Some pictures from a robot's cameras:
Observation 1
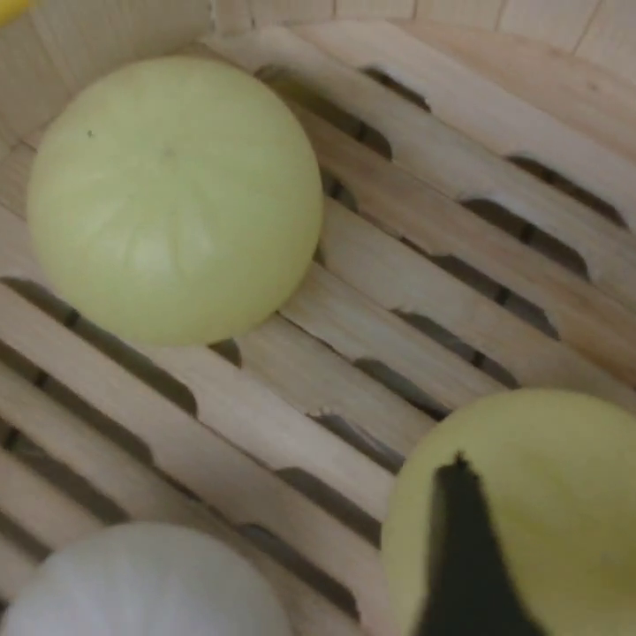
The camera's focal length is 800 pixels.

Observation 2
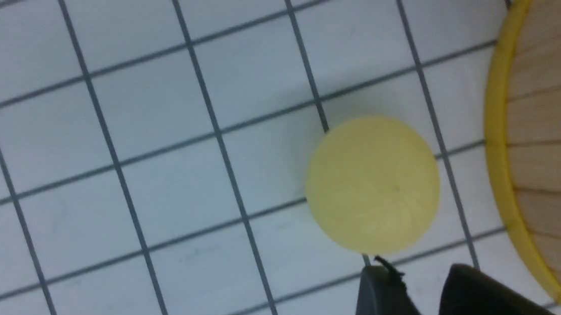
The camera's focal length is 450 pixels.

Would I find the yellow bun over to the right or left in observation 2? Right
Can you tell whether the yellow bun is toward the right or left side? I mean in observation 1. Left
